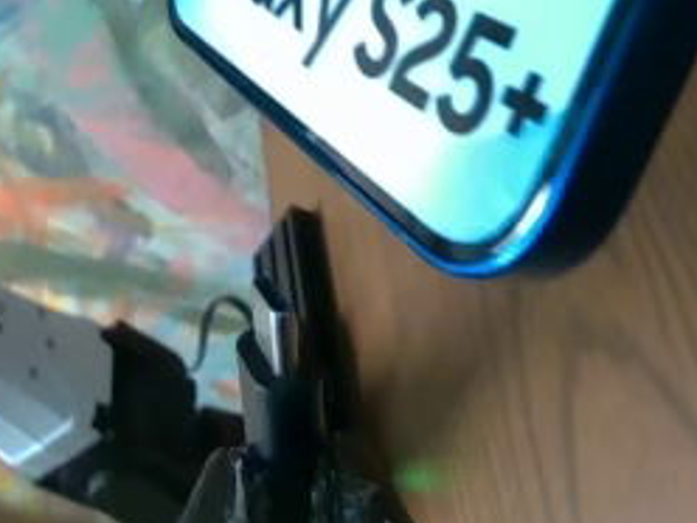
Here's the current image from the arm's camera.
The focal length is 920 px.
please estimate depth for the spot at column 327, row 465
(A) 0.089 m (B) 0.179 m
(A) 0.089 m
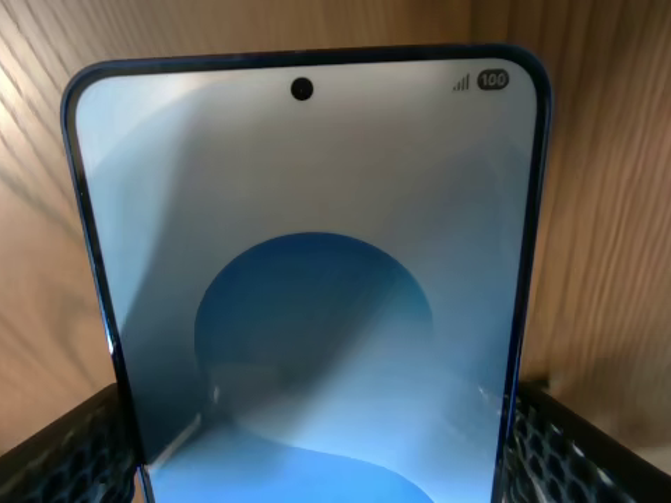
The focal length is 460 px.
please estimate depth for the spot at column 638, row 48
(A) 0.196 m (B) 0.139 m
(A) 0.196 m
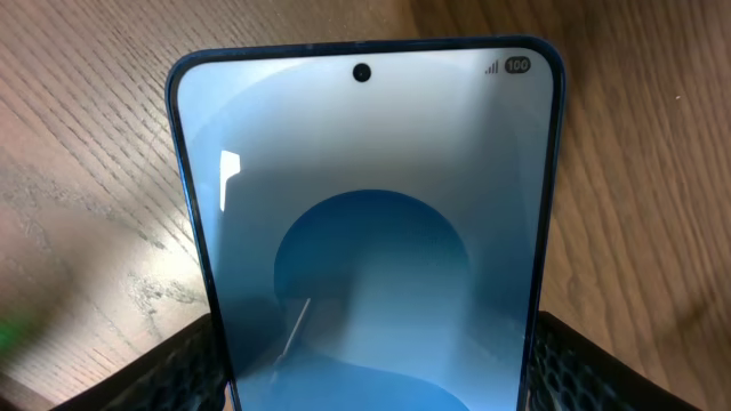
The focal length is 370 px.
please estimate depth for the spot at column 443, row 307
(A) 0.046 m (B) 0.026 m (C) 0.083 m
(C) 0.083 m
